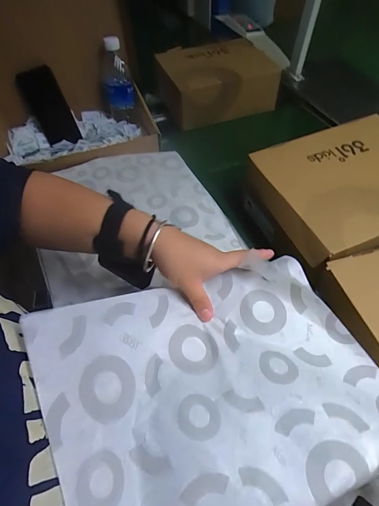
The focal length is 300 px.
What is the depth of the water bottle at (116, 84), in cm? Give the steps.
Endpoints: (110, 35), (121, 121)
True size ≈ 17.1 cm
Apparent size = sqrt((121 - 110)^2 + (121 - 35)^2) = 87 px
Depth = focal length * true size / apparent size = 300 * 17.1 / 87 = 59.0 cm
